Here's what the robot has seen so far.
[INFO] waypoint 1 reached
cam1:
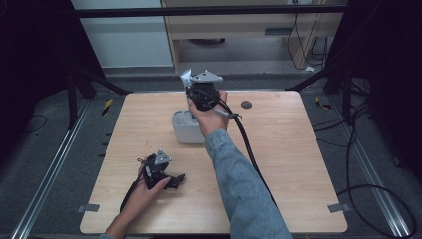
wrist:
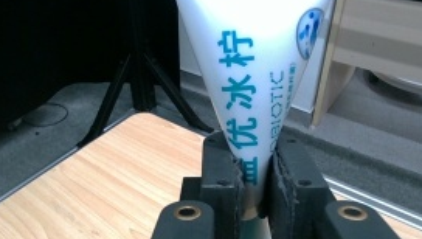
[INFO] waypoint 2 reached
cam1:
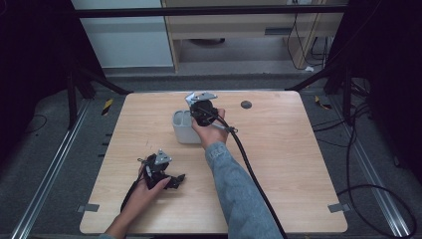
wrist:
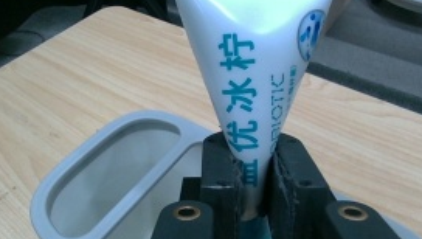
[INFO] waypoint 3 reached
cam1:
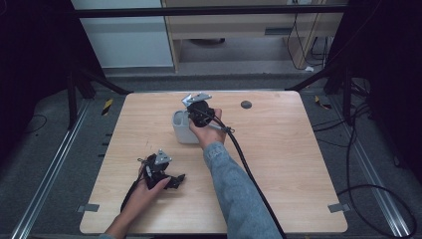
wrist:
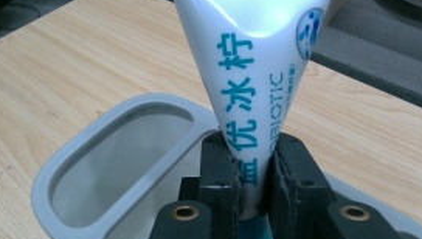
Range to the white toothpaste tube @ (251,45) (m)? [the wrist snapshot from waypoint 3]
I'd say 0.07 m.
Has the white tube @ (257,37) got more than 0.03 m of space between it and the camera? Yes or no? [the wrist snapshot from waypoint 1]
yes
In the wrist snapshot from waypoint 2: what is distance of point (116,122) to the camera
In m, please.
Its depth is about 0.16 m.
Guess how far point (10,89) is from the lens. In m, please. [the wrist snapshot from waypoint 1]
I'd estimate 1.42 m.
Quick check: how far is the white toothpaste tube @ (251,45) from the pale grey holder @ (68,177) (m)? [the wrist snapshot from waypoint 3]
About 0.10 m apart.
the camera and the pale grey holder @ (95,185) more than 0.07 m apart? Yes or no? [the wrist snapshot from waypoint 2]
yes
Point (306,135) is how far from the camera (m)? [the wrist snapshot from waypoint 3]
Roughly 0.29 m.
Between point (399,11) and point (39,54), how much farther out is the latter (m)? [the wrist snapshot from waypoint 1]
Looks like 0.34 m.
